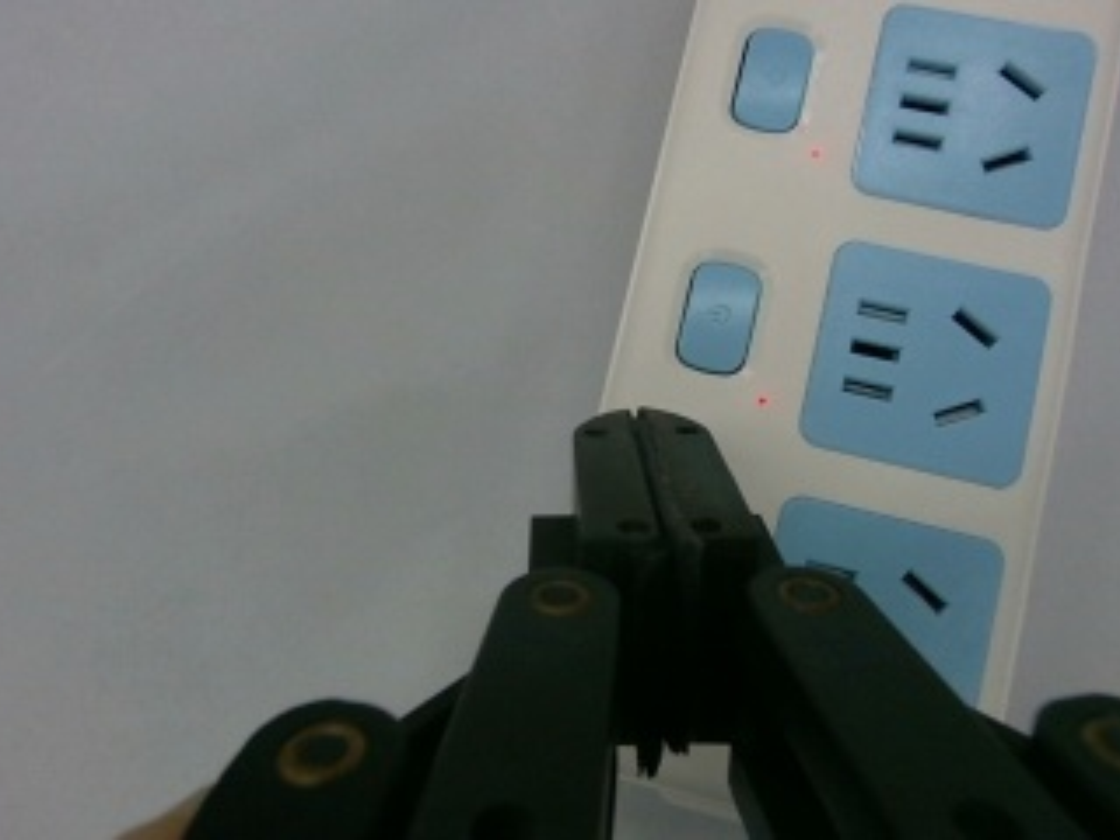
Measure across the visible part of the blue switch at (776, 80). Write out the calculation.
Real size ≈ 1.1 cm
Endpoints: (739, 71), (803, 88)
Apparent size = √((803 − 739)² + (88 − 71)²) = 66 px
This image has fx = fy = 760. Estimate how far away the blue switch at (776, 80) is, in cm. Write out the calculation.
Distance = focal length × real size ÷ apparent size = 760 × 1.1 ÷ 66 = 12.7 cm
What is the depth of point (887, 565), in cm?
11.6
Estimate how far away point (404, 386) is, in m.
0.16
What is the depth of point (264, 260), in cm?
16.3
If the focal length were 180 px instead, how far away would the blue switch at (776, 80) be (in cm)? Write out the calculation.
Distance = focal length × real size ÷ apparent size = 180 × 1.1 ÷ 66 = 3.0 cm
